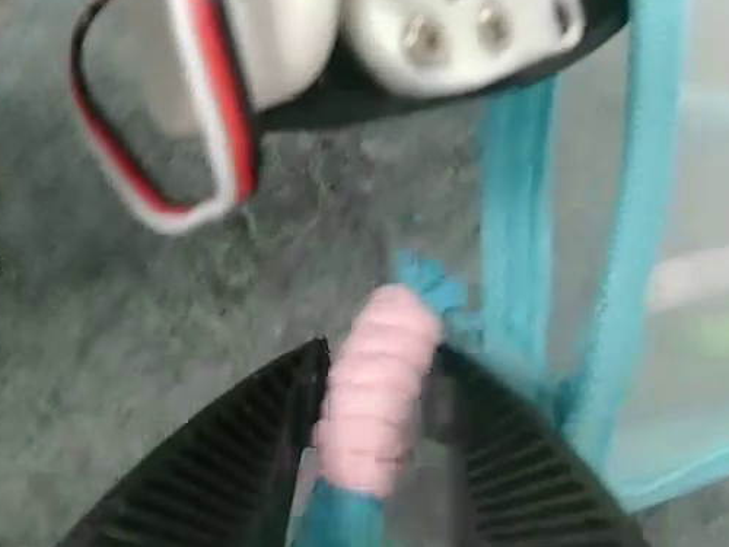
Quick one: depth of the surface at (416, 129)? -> 20.9 cm
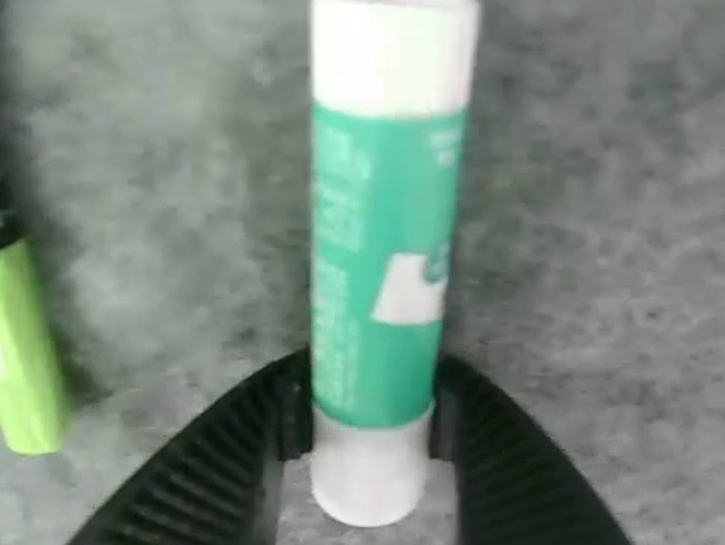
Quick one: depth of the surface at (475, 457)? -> 9.7 cm
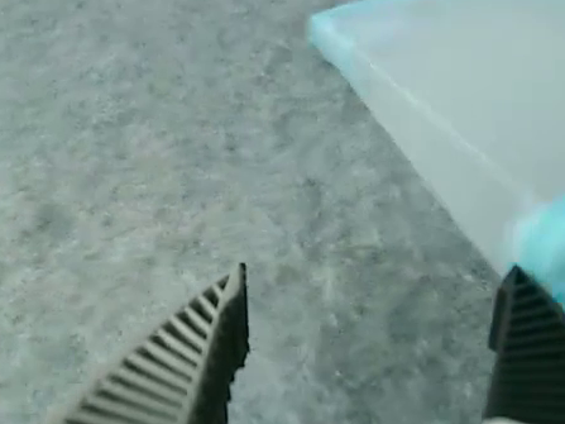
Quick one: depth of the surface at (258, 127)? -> 28.7 cm
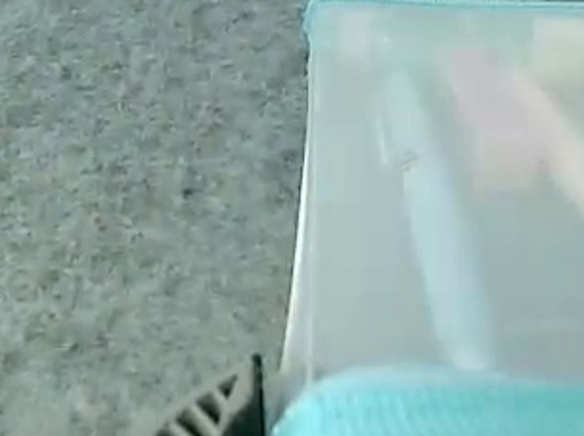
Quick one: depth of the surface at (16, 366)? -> 22.6 cm
